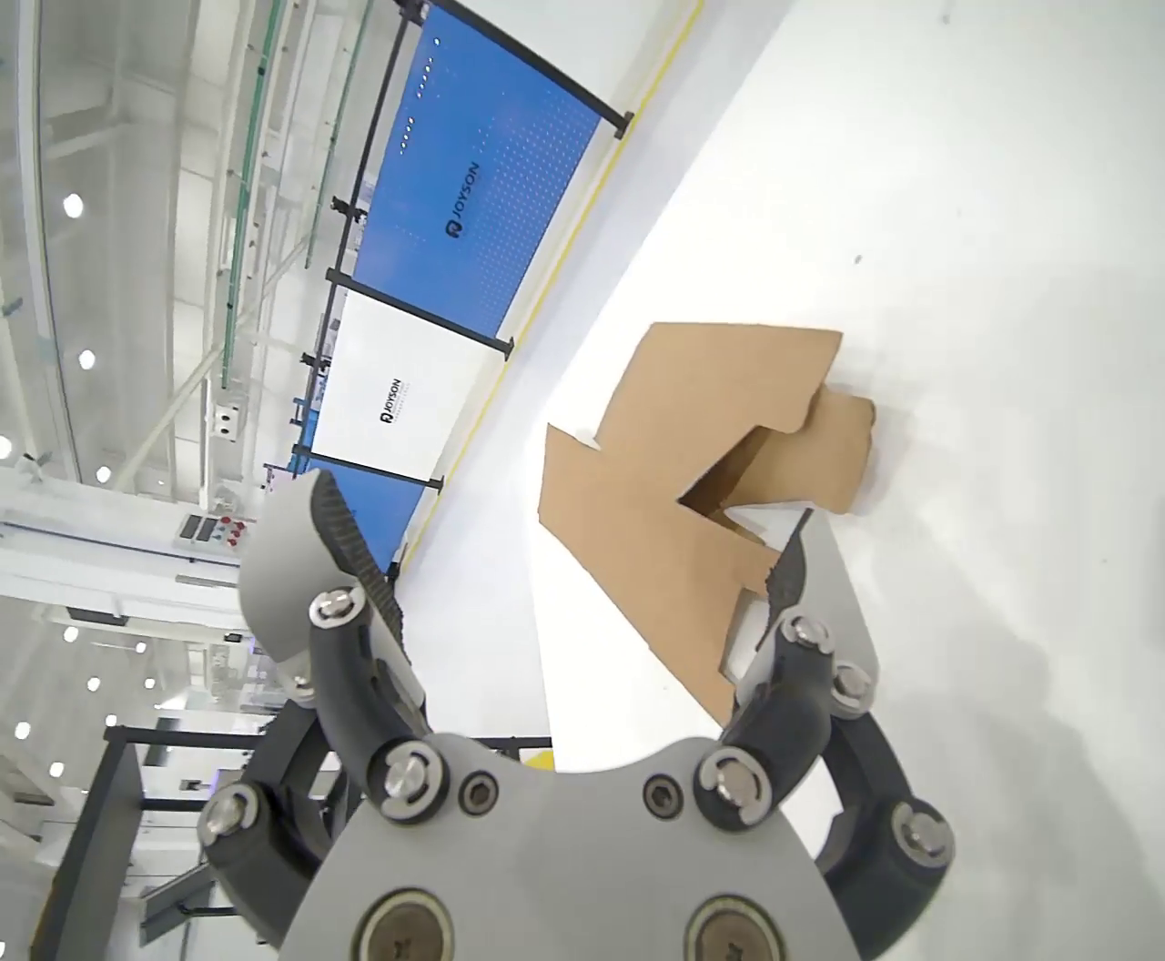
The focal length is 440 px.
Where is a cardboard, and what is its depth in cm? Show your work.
Location: (717, 419)
Opposite edges: (619, 608), (778, 328)
Apparent size = sqrt((778 - 619)**2 + (608 - 328)**2) = 322 px
Real size ~ 16.0 cm
Distance from the camera = focal length * real size / apparent size = 440 * 16.0 / 322 = 21.9 cm
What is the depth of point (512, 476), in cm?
218.0
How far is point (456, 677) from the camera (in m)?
2.165
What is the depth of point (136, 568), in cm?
291.0
